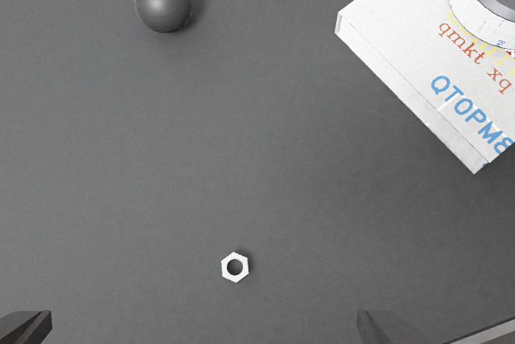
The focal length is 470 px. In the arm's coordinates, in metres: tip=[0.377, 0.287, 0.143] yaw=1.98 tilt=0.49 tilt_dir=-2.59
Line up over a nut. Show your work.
Nut: at (227, 263)
Where the gripper would land: (257, 313)
Error right in the picture ≈ -0.019 m
Error up in the picture ≈ 0.030 m
Picture right, in the arm's axes = (cos(yaw), sin(yaw)) = (cos(1.98), sin(1.98)) = (-0.398, 0.917)
Picture up, in the arm's axes = (-sin(yaw), cos(yaw)) = (-0.917, -0.398)
Move = error right · picture right + error up · picture up = -0.019 · (-0.398, 0.917) + 0.030 · (-0.917, -0.398) = (-0.020, -0.029) m
Goal = tip + move = (0.377, 0.287) + (-0.020, -0.029) = (0.357, 0.258) m
Distance to move = √((-0.020)² + (-0.029)²) = 0.035 m
Lined up to begin with (within 0.02 m)? 0.035 ≥ 0.02, so no
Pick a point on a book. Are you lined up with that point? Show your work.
Book: at (456, 74)
Where the gripper would land: (257, 313)
Error right in the picture ≈ 0.129 m
Error up in the picture ≈ 0.148 m
Picture right, in the arm's axes = (cos(yaw), sin(yaw)) = (cos(1.98), sin(1.98)) = (-0.398, 0.917)
Picture up, in the arm's axes = (-sin(yaw), cos(yaw)) = (-0.917, -0.398)
Move = error right · picture right + error up · picture up = 0.129 · (-0.398, 0.917) + 0.148 · (-0.917, -0.398) = (-0.187, 0.059) m
Goal = tip + move = (0.377, 0.287) + (-0.187, 0.059) = (0.190, 0.346) m
Distance to move = √((-0.187)² + 0.059²) = 0.196 m
Lined up (within 0.02 m)? 0.196 ≥ 0.02, so no
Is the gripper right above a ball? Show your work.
Ball: at (164, 14)
Where the gripper would land: (257, 313)
Error right in the picture ≈ -0.062 m
Error up in the picture ≈ 0.194 m
Picture right, in the arm's axes = (cos(yaw), sin(yaw)) = (cos(1.98), sin(1.98)) = (-0.398, 0.917)
Picture up, in the arm's axes = (-sin(yaw), cos(yaw)) = (-0.917, -0.398)
Move = error right · picture right + error up · picture up = -0.062 · (-0.398, 0.917) + 0.194 · (-0.917, -0.398) = (-0.153, -0.134) m
Goal = tip + move = (0.377, 0.287) + (-0.153, -0.134) = (0.224, 0.153) m
Distance to move = √((-0.153)² + (-0.134)²) = 0.203 m
Lined up (within 0.02 m)? 0.203 ≥ 0.02, so no
